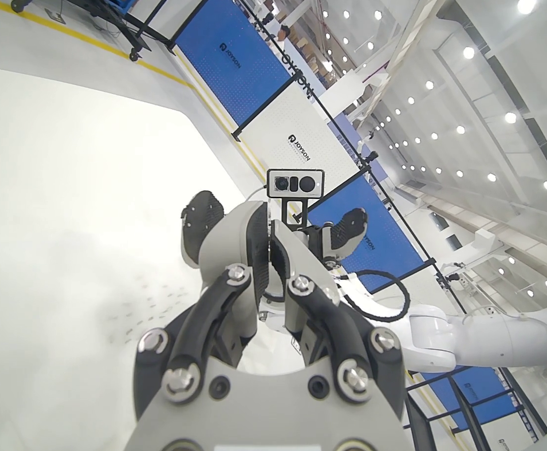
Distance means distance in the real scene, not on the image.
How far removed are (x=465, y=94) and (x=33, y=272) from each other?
6.210 meters

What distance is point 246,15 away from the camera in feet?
8.356

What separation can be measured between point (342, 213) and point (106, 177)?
286.6 cm

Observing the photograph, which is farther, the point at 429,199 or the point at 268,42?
the point at 429,199

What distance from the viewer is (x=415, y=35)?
157.39 inches

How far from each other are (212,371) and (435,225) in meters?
7.093

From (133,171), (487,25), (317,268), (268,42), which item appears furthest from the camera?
(487,25)

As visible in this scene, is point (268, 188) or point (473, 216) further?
point (473, 216)

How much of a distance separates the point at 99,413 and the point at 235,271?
0.228 meters

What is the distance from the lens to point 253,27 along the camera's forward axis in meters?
2.564

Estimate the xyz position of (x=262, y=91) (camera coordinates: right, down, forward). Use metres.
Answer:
(-0.135, -1.599, 2.771)

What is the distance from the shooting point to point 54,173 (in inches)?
10.83

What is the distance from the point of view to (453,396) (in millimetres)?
3430

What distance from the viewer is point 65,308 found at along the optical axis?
8.54 inches

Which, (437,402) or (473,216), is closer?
(437,402)

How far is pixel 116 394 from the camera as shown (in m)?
0.213

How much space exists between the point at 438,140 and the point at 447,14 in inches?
115.50

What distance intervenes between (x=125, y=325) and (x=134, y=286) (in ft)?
0.159

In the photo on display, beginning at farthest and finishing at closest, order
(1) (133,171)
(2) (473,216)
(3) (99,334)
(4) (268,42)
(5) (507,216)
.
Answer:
(2) (473,216) → (5) (507,216) → (4) (268,42) → (1) (133,171) → (3) (99,334)

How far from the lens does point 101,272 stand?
0.261m

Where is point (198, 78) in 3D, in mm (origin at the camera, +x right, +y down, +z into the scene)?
(-956, -1859, 2931)

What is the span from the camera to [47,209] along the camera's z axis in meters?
0.248

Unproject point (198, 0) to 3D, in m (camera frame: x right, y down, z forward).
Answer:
(-0.858, -2.552, 2.523)
